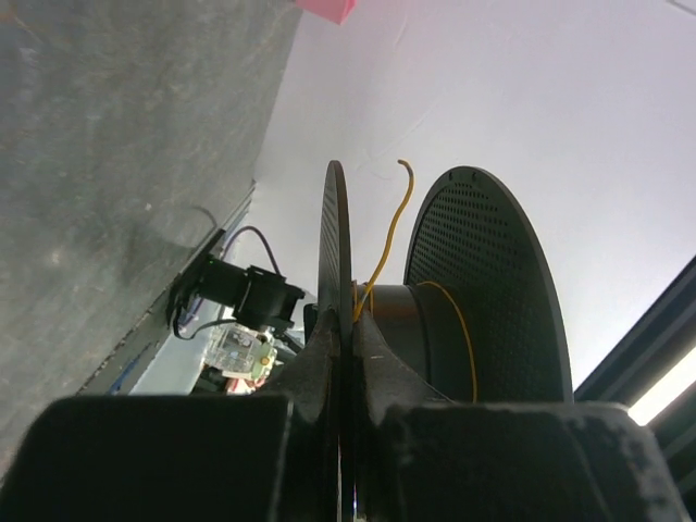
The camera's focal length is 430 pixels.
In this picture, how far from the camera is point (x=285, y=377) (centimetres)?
That's 8.6 cm.
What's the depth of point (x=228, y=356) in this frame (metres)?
1.110 m, roughly.
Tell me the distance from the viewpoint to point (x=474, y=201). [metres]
Its depth is about 0.193 m.
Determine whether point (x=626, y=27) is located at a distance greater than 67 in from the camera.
No.
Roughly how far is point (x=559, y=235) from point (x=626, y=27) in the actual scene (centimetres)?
That's roughly 39.7 cm.
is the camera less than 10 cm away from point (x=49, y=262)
No.
